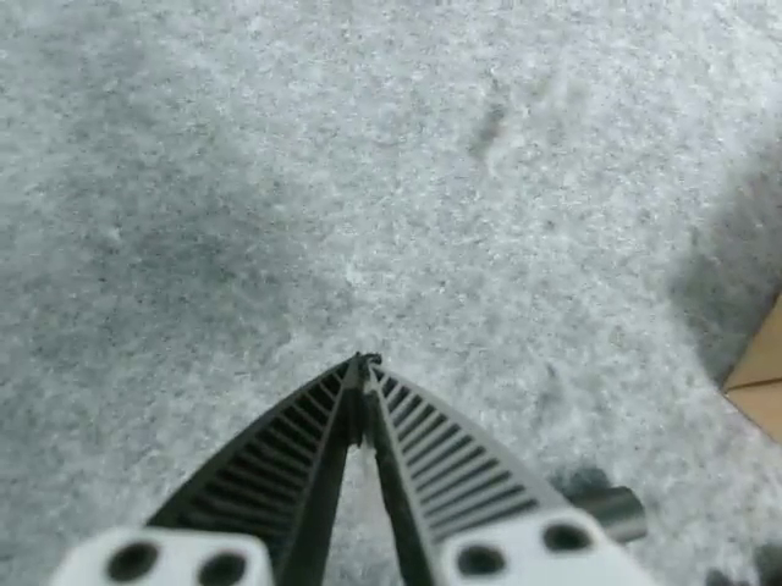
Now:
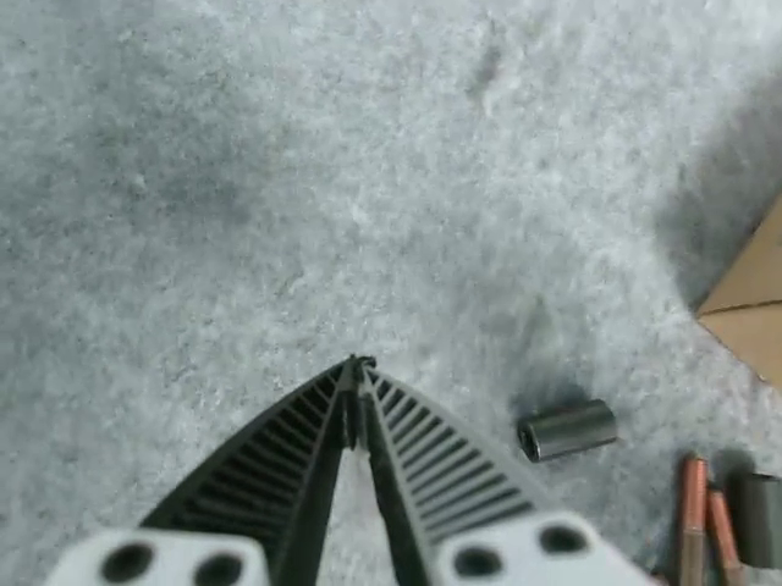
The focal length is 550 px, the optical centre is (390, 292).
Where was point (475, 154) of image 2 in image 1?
[478, 213]
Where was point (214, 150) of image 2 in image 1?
[198, 203]
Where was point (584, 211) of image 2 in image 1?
[594, 274]
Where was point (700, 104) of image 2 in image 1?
[709, 167]
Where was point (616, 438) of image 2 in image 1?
[645, 532]
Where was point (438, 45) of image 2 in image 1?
[438, 104]
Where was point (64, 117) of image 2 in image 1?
[36, 166]
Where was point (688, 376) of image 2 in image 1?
[719, 460]
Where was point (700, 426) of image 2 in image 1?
[738, 518]
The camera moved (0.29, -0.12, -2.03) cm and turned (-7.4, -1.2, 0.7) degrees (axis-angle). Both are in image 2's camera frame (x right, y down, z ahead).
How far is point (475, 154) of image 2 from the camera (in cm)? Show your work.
Match in image 1: (478, 213)
Lens distortion: small
Corrected for the turn = (478, 213) rotated by (7.4, 1.2, -0.7) degrees = (491, 137)
Parallax in y = 137 - 154 = -17 px
Pixels from centre = 137 - 292 = -155 px
Depth = (focal length × move down - pixels from centre × move ahead) / parallax = (550 × (-0.12) - (-155) × (-2.03)) / (-17) = (-66 - 314.65) / (-17) = -380.65 / (-17) = 22.4 cm
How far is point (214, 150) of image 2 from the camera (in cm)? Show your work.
Match in image 1: (198, 203)
Lens distortion: small
Corrected for the turn = (198, 203) rotated by (7.4, 1.2, -0.7) degrees = (204, 131)
Parallax in y = 131 - 150 = -19 px
Pixels from centre = 131 - 292 = -161 px
Depth = (focal length × move down - pixels from centre × move ahead) / parallax = (550 × (-0.12) - (-161) × (-2.03)) / (-19) = (-66 - 326.83) / (-19) = -392.83 / (-19) = 20.7 cm
